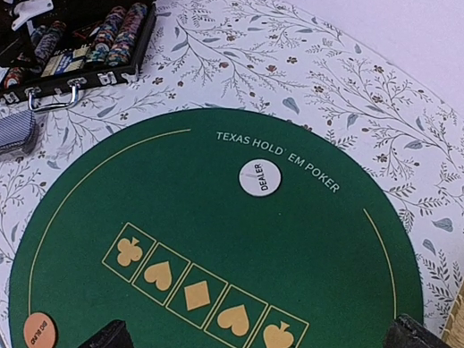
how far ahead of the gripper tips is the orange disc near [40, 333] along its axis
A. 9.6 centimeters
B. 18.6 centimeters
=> A
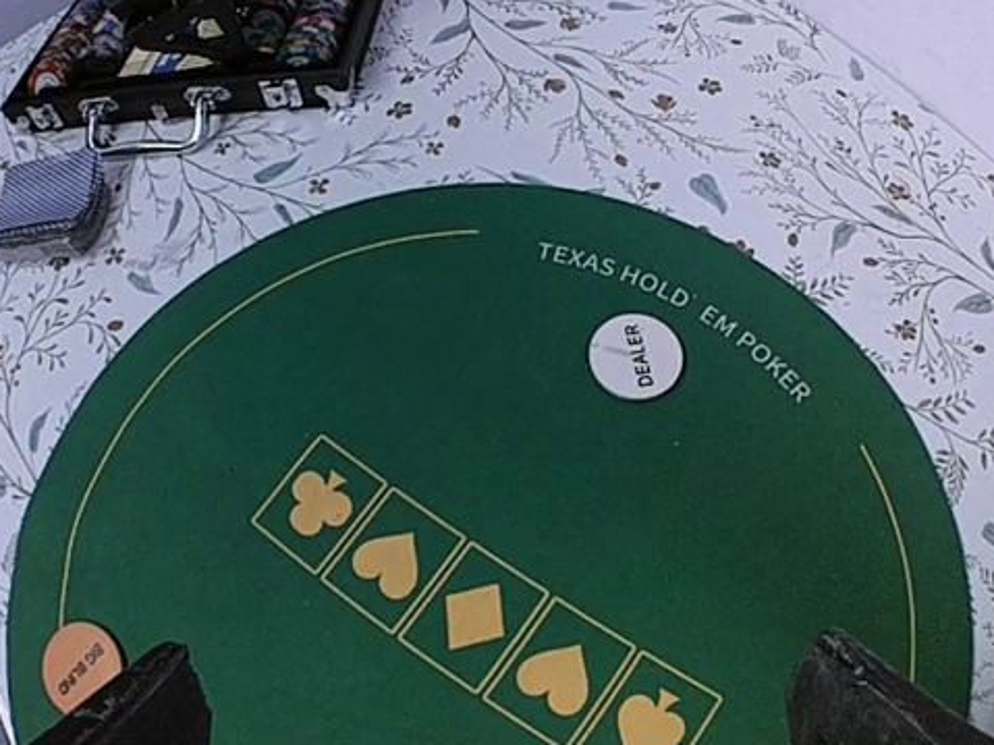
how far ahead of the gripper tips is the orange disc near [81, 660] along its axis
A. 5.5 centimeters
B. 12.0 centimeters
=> B
